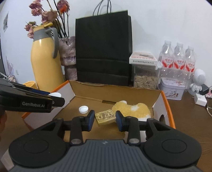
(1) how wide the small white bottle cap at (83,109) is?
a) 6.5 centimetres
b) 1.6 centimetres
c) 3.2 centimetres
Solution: c
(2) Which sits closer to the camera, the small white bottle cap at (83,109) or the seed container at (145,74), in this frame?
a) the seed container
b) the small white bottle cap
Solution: b
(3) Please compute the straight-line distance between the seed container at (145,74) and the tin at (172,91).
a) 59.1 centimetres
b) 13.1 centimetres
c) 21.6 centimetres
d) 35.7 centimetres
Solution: b
